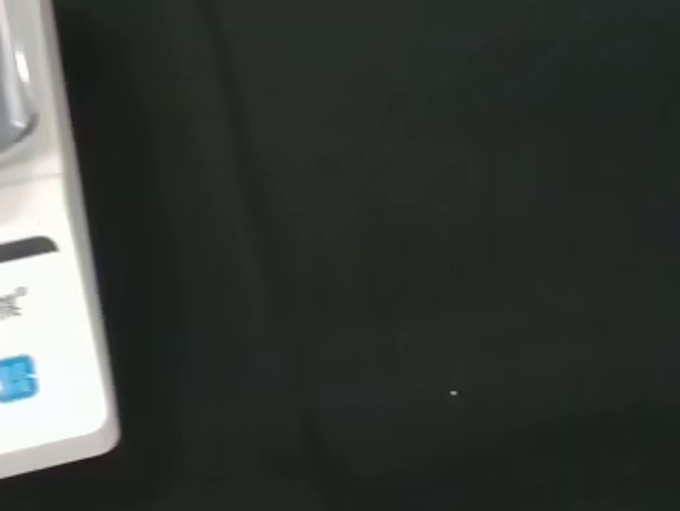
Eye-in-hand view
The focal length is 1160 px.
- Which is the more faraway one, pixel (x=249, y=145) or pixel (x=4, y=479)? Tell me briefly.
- Probably pixel (x=249, y=145).
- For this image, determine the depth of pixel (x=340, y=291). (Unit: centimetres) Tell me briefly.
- Around 42.2 cm.
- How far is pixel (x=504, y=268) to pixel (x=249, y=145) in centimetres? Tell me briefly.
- Looks like 11.2 cm.
